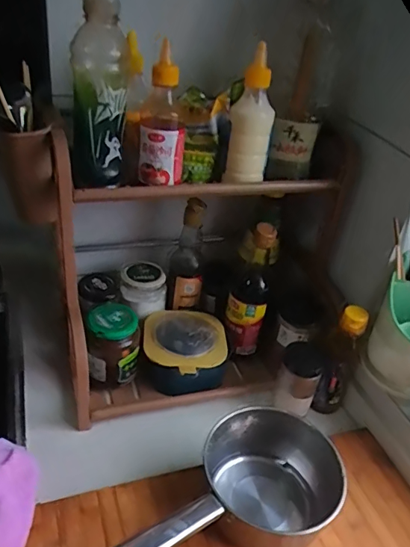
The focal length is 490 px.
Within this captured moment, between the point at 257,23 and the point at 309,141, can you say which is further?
the point at 257,23

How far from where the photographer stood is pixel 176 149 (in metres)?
0.61

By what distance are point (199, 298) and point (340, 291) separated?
8.63 inches

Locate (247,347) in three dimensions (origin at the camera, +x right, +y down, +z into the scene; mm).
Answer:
(64, 112, 736)

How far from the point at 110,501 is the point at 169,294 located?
31.1 centimetres

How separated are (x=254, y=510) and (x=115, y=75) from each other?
532 millimetres

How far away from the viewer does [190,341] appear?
27.04 inches

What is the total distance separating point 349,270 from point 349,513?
0.32m

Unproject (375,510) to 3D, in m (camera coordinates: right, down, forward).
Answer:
(0.203, 0.283, 0.584)

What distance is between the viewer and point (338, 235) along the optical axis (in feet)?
2.40

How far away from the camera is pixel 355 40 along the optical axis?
67.5 cm

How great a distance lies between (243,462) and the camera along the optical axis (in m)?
0.59

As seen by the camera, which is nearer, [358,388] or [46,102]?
[46,102]

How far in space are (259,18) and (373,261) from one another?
399 millimetres

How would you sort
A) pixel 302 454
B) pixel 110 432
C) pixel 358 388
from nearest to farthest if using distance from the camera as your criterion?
pixel 302 454 < pixel 110 432 < pixel 358 388

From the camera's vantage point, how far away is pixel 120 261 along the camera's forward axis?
735mm

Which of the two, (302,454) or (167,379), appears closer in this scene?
(302,454)

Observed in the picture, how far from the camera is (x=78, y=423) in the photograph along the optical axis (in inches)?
23.84

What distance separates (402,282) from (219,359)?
0.26 m

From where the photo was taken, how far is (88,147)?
1.897ft

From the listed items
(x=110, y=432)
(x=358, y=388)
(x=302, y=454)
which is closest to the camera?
(x=302, y=454)

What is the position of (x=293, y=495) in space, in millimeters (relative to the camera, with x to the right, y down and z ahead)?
(103, 259, 569)

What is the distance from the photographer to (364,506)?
0.58 meters
